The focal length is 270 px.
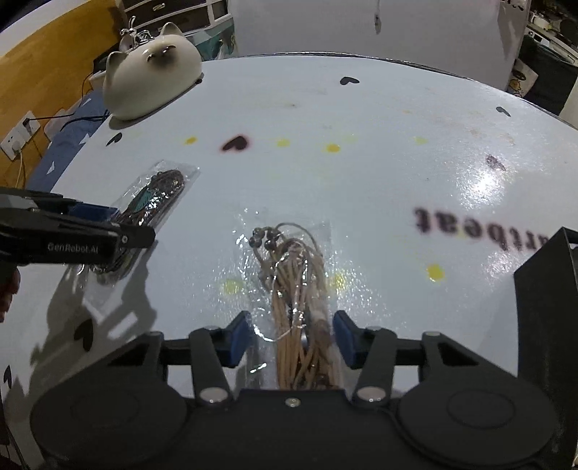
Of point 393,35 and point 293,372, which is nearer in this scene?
point 293,372

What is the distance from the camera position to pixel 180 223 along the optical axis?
0.220 metres

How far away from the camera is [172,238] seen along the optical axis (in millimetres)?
213

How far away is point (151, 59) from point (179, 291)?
34.2 cm

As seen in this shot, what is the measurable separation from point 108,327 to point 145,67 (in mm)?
346

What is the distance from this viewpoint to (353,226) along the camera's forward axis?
0.205 meters

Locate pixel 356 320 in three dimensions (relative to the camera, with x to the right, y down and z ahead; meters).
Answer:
(0.040, 0.045, 0.169)

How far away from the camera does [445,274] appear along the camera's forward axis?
17.8 centimetres

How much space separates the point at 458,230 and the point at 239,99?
31.0cm

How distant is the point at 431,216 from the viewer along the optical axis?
0.204 meters

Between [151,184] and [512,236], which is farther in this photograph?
[151,184]

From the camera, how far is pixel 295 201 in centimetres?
22.1

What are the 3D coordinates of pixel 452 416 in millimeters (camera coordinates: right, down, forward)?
(34, 36, 42)

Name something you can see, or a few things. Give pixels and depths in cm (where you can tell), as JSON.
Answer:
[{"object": "black box", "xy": [546, 307]}, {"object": "printed word", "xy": [477, 228], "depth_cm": 19.5}]

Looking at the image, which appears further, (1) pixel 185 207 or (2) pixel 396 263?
(1) pixel 185 207

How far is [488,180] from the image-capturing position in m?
0.220

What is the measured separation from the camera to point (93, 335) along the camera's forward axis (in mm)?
173

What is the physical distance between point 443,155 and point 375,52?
2.872 ft
